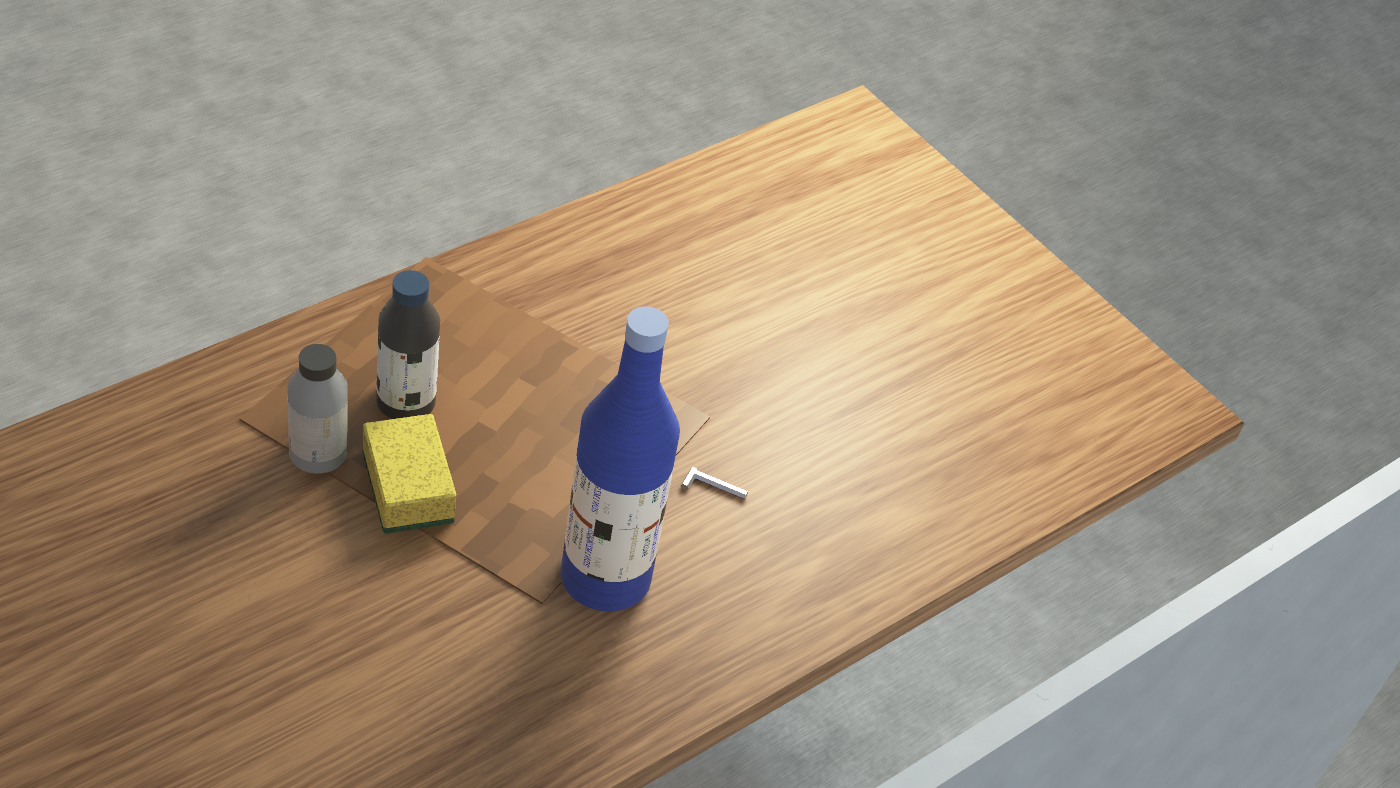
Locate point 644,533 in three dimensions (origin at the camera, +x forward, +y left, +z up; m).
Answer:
(1.578, 0.044, -0.110)

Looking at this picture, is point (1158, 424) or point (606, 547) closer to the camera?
point (606, 547)

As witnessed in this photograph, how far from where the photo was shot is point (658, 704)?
159.1cm

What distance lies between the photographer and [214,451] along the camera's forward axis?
1.70m

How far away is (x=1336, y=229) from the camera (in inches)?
125.14

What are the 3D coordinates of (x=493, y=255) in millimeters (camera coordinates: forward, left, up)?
(1908, 196, 132)

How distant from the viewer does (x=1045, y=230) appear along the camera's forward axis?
10.112ft

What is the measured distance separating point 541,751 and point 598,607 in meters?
0.14

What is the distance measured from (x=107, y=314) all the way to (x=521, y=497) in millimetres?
1202

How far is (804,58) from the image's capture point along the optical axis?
3.29m

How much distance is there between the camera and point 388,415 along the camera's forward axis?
5.739 feet

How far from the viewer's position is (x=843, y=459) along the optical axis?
1.79 m

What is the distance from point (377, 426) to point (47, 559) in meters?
0.28

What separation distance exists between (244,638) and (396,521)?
15.8 cm

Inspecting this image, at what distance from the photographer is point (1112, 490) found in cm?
181.1

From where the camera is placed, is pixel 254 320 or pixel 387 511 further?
pixel 254 320

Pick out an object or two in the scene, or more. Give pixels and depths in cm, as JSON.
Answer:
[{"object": "hex key", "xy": [712, 482], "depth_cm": 174.7}, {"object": "bottle", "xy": [408, 349], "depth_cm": 168.3}]

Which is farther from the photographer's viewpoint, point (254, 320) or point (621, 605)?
point (254, 320)
